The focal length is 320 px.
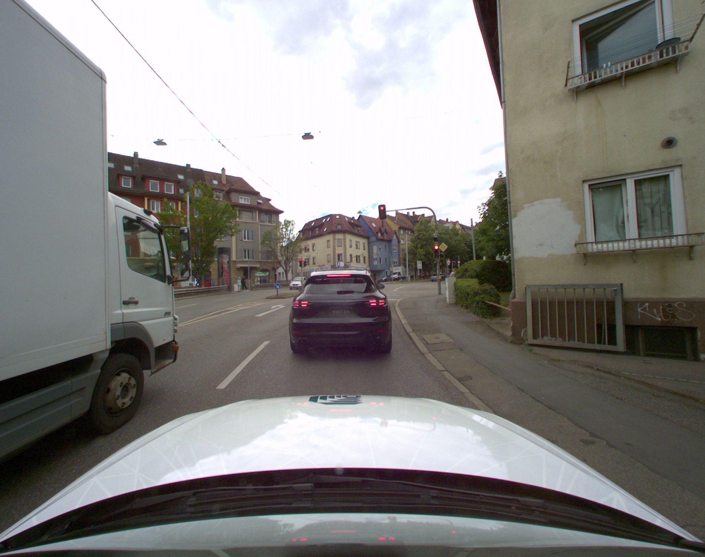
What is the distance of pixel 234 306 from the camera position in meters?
16.0

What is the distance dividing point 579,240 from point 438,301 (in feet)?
28.4

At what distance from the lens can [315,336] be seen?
560cm

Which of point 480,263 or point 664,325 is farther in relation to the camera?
point 480,263

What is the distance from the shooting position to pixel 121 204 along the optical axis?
11.1 ft

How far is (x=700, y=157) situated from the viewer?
534cm

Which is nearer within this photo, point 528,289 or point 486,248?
point 528,289

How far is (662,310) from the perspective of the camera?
5.47 metres

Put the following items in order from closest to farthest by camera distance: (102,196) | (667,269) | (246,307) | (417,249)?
(102,196), (667,269), (246,307), (417,249)

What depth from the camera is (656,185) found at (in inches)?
224

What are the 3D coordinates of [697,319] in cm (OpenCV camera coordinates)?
(524, 62, 528)

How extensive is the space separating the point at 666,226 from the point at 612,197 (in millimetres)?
886

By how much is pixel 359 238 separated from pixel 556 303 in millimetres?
69609

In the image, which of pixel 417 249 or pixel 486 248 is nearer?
pixel 486 248

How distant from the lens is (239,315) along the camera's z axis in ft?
40.0

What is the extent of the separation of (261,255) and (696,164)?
179ft

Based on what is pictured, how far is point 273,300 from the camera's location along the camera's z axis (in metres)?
19.6

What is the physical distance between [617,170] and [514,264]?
86.3 inches

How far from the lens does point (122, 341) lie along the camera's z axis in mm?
3127

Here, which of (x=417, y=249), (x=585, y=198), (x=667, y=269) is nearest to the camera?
(x=667, y=269)

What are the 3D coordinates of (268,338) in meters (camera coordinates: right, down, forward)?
(-2.10, 1.44, 7.73)

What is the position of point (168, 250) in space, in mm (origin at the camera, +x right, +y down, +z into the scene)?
(-2335, -343, 3867)

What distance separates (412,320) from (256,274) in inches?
1493
